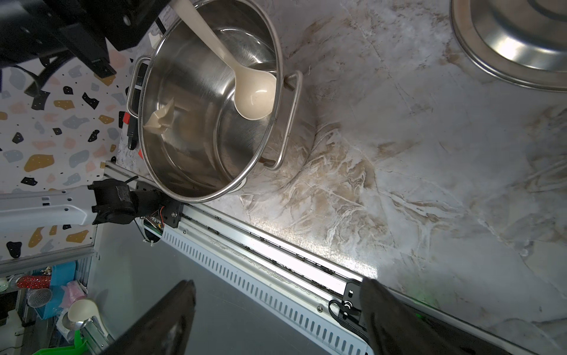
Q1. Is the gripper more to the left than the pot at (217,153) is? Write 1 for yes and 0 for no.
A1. 0

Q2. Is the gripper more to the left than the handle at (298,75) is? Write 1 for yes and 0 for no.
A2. 1

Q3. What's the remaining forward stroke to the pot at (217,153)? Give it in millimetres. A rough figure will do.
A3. 355

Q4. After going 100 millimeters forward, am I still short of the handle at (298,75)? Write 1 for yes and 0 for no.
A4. 1

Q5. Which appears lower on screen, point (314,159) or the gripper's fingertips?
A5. the gripper's fingertips

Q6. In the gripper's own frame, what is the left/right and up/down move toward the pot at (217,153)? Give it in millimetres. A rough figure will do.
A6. left 142; down 67

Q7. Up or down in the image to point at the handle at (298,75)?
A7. up

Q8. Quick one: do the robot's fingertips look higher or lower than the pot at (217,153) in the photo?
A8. lower

